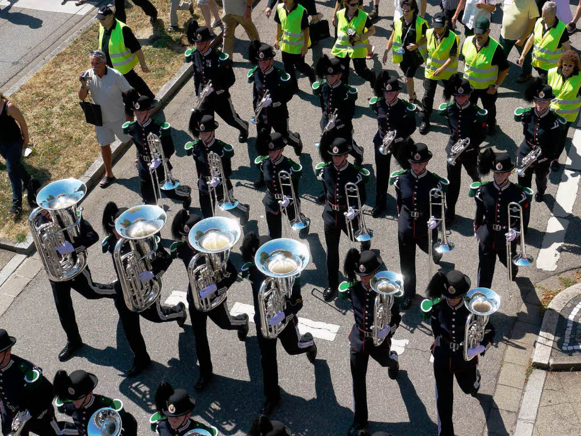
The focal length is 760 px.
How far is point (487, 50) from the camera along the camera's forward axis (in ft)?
36.3

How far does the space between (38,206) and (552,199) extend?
6790mm

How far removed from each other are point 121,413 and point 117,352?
2285 millimetres

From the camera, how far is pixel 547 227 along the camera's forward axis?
1016 centimetres

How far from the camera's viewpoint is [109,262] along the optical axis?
10375mm

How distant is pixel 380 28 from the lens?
48.5 feet

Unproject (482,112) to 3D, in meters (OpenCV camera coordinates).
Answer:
(2.54, -1.40, 10.10)

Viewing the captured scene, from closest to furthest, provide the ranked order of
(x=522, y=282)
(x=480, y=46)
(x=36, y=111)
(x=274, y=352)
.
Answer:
(x=274, y=352)
(x=522, y=282)
(x=480, y=46)
(x=36, y=111)

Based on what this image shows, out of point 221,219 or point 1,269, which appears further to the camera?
point 1,269

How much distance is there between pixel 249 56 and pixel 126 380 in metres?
5.36

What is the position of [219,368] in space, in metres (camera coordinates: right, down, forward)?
(-0.81, 1.72, 8.76)

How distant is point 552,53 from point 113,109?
6.69 metres

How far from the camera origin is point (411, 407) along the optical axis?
26.6 ft

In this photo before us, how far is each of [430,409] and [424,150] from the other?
2.86 metres

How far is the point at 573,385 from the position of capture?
26.9 ft

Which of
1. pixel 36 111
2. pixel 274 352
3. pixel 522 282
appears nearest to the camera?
pixel 274 352

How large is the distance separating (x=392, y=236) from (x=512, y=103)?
3.85 meters

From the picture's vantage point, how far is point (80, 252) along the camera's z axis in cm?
870

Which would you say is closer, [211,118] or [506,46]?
[211,118]

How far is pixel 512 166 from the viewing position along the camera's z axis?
851 cm

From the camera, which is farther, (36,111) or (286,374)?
(36,111)

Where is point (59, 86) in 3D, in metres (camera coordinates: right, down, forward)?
(-4.28, -2.45, 14.16)

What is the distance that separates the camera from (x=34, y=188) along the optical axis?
887 centimetres
